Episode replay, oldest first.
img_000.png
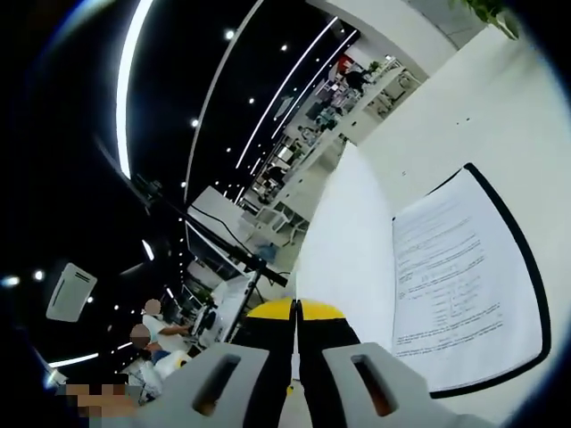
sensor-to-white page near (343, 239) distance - 0.49 m.
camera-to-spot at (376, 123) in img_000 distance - 1.93 m.
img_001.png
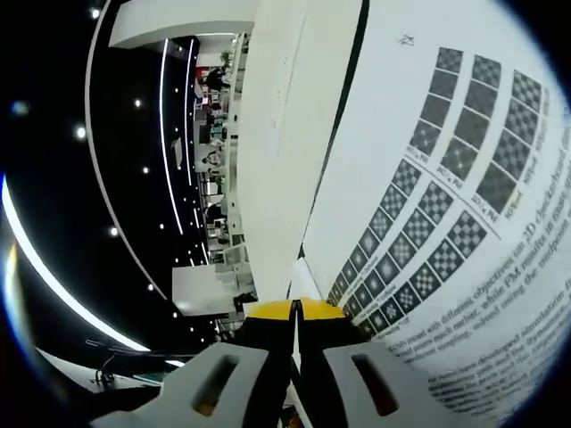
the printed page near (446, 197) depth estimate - 0.04 m.
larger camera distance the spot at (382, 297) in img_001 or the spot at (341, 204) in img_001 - The spot at (341, 204) in img_001.
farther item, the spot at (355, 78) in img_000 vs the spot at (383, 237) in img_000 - The spot at (355, 78) in img_000.
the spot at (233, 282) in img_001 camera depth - 3.77 m.
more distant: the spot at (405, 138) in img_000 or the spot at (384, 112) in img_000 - The spot at (384, 112) in img_000.
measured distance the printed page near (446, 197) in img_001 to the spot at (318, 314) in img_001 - 0.08 m.
